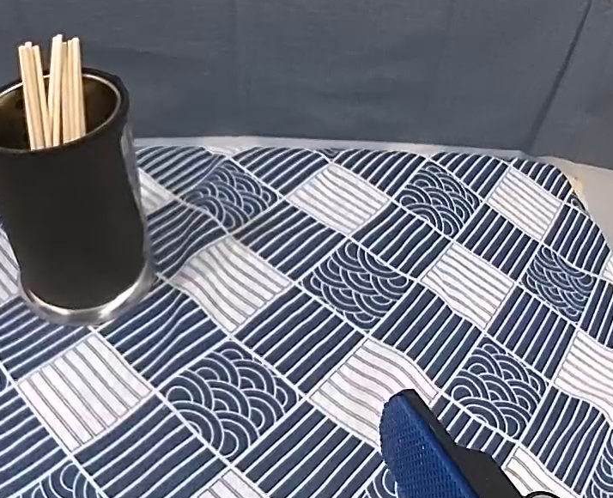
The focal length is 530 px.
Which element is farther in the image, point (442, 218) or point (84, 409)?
point (442, 218)

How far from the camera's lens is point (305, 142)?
0.559 meters

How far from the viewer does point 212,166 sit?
0.522 m

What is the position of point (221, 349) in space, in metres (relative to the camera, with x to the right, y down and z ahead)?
(-0.062, 0.074, 0.382)

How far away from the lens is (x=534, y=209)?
539mm

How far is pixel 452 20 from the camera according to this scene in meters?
0.467

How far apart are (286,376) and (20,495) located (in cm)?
20.3

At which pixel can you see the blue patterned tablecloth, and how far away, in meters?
(250, 366), 0.376 meters

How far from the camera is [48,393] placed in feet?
1.091

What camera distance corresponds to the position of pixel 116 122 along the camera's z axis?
300 mm

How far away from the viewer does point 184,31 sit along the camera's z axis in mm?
450

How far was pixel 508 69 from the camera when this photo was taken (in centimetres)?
51.0

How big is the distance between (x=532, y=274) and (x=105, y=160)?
15.50 inches

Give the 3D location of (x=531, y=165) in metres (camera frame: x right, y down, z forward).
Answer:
(0.270, -0.094, 0.580)

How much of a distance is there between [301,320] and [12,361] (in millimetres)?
224

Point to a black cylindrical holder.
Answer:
(69, 211)

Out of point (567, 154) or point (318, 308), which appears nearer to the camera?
point (318, 308)

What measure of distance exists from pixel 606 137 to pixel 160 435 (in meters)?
0.601

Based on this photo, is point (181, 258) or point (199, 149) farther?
point (199, 149)
